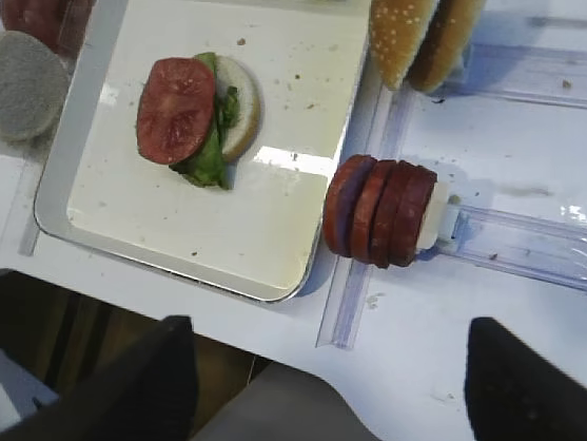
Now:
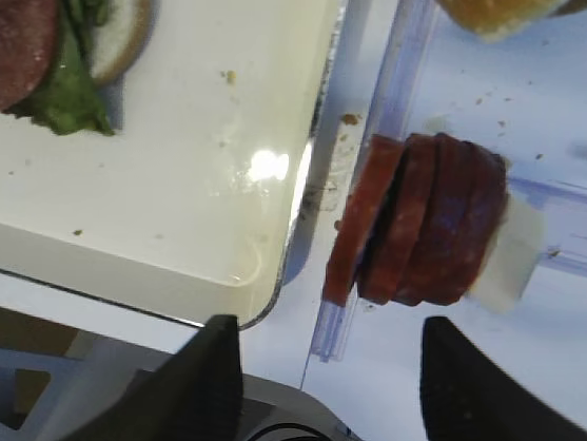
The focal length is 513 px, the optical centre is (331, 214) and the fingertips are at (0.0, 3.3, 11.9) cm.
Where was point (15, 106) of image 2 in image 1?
[179, 164]
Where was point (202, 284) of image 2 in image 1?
[263, 286]
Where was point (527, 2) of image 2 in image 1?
[401, 57]
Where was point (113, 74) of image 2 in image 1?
[233, 153]
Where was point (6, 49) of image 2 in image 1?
[183, 135]
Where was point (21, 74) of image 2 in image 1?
[187, 148]
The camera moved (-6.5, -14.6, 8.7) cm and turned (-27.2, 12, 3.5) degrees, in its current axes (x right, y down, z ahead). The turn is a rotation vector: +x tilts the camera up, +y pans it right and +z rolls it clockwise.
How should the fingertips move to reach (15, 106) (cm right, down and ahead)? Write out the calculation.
Match in image 1: (179, 164)
Lens distortion: small
Without the rotation = (179, 164) rotated by (27.2, -12, -3.5) degrees = (-6, -121)
Shift in y = -121 - 106 = -227 px
Pixels from centre = -121 - 214 = -335 px
Depth = (focal length · move down - pixels from centre · move ahead) / shift = (513 · (-14.6) - (-335) · 8.7) / (-227) = (-7489.8 - (-2914.5)) / (-227) = -4575.3 / (-227) = 20.2 cm
Right of the camera ≈ -12.3 cm
Down from the camera ≈ -4.2 cm
From the fingertips = (right, down, depth) - fingertips = (-12.3, -4.2, 20.2) - (0.0, 3.3, 11.9) = (-12.3, -7.5, 8.3) cm
Would closing now pinch that exact spot? no
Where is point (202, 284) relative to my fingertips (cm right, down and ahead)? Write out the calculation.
Match in image 1: (263, 286)
Lens distortion: small
Without the rotation = (263, 286) rotated by (27.2, -12, -3.5) degrees = (138, 40)
Shift in y = 40 - 284 = -244 px
Pixels from centre = 40 - 214 = -174 px
Depth = (focal length · move down - pixels from centre · move ahead) / shift = (513 · (-14.6) - (-174) · 8.7) / (-244) = (-7489.8 - (-1513.8)) / (-244) = -5976 / (-244) = 24.5 cm
Right of the camera = (x - centre x) · depth / focal length = (202 - 331) · 24.5 / 513 = -6.2 cm
Down from the camera = (y - centre y) · depth / focal length = (284 - 214) · 24.5 / 513 = 3.3 cm
From the fingertips = (right, down, depth) - fingertips = (-6.2, 3.3, 24.5) - (0.0, 3.3, 11.9) = (-6.2, 0.0, 12.6) cm
Would closing now pinch that exact spot? no
